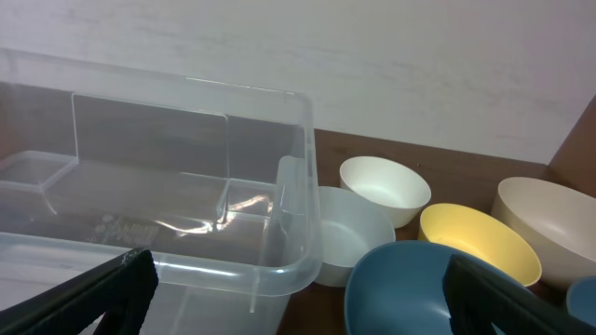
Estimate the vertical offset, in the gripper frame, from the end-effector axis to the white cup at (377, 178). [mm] 134 mm down.
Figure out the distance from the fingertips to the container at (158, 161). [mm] 341 mm.
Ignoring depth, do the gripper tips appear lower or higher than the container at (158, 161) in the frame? Lower.
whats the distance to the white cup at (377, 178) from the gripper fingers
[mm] 381 mm.
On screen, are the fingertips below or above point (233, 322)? Above.
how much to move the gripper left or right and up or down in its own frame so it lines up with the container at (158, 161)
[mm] 176 mm left, 83 mm down.
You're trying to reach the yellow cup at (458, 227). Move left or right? Right.
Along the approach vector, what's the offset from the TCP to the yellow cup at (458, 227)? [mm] 237 mm.
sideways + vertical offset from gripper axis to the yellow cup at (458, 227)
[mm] 201 mm right, 152 mm down.
